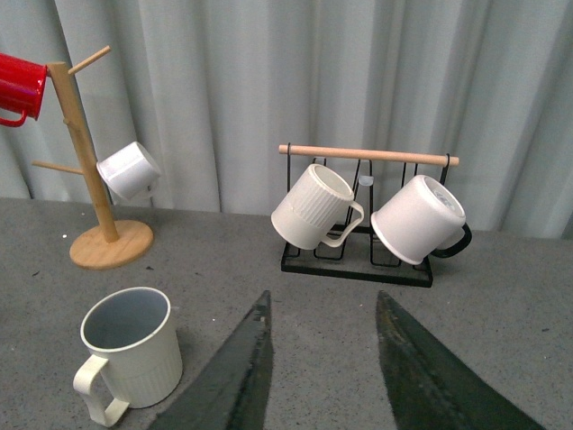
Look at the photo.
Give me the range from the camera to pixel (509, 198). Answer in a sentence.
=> I'd estimate 639 millimeters.
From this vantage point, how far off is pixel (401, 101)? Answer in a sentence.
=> It's roughly 594 millimeters from the lens.
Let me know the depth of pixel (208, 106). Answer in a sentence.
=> Pixel (208, 106) sits about 614 millimeters away.
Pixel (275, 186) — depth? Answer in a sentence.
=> Pixel (275, 186) sits about 654 millimeters away.
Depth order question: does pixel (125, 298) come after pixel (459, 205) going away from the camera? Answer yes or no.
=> No.
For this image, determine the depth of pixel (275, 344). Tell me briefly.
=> 432 millimeters or so.
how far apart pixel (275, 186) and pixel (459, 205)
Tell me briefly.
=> Approximately 315 millimeters.
